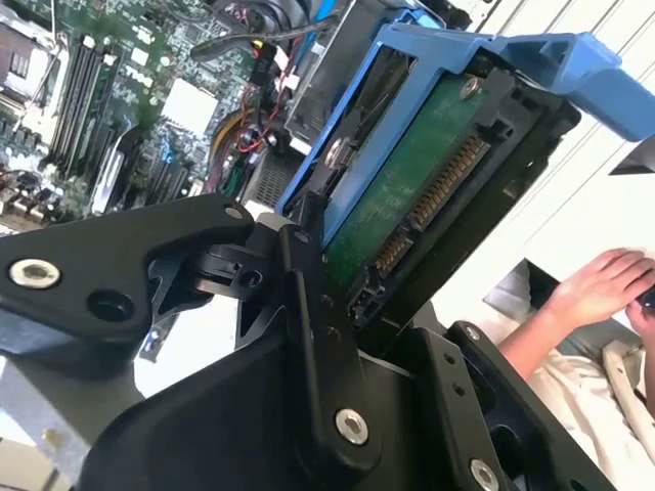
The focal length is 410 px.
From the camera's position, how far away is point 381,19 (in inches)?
10.33

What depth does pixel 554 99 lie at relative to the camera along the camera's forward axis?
79mm

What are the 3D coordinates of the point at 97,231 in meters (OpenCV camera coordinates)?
(-0.045, -0.002, 0.079)

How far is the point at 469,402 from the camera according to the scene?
0.281 feet

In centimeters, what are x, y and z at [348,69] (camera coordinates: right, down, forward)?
(1.5, -11.9, 27.5)

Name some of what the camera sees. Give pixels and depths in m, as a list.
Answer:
- small square silver heatsink (188, 102): 0.407 m
- disk (420, 154): 0.105 m

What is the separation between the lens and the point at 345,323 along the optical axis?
8.7 cm

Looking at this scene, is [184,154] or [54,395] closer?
[54,395]

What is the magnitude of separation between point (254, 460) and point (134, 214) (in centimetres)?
5.7

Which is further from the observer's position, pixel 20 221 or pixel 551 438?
pixel 20 221

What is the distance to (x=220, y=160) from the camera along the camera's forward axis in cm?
37.4

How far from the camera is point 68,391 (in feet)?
0.205

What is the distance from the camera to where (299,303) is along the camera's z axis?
0.086 meters

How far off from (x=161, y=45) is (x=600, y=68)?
1.338ft

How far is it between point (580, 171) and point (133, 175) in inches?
20.38

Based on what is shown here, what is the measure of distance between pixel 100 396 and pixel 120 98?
16.66 inches

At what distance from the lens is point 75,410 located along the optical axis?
6.1cm

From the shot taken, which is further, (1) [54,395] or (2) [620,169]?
(2) [620,169]
